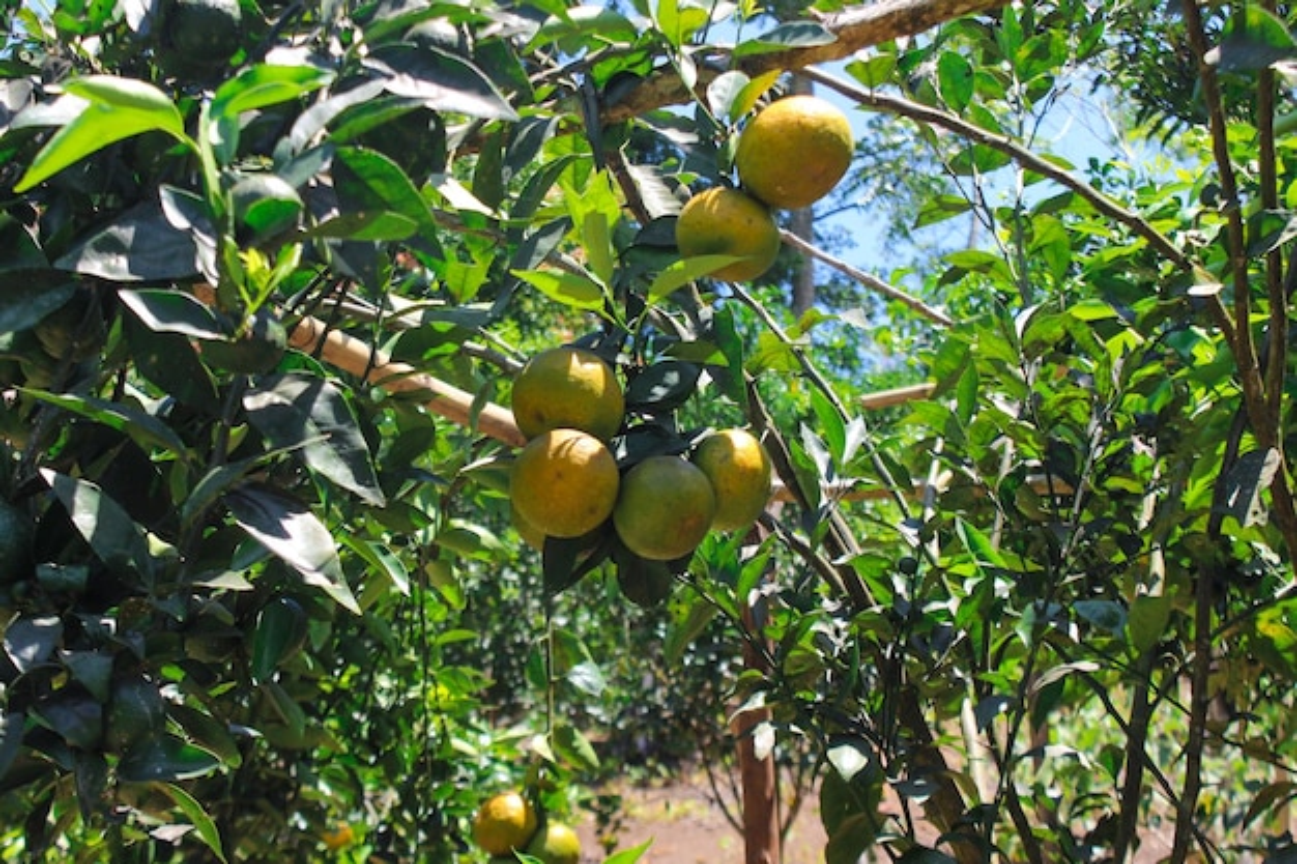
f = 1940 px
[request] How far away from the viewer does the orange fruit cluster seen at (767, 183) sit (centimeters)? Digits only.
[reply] 113.1
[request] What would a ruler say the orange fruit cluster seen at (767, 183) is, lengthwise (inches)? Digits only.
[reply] 4.8
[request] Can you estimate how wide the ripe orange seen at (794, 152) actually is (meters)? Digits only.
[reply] 0.072
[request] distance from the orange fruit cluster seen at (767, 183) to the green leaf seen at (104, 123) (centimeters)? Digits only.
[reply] 40.5
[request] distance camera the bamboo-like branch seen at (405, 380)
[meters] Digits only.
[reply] 1.546
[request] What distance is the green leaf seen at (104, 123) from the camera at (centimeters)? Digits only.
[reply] 87.9
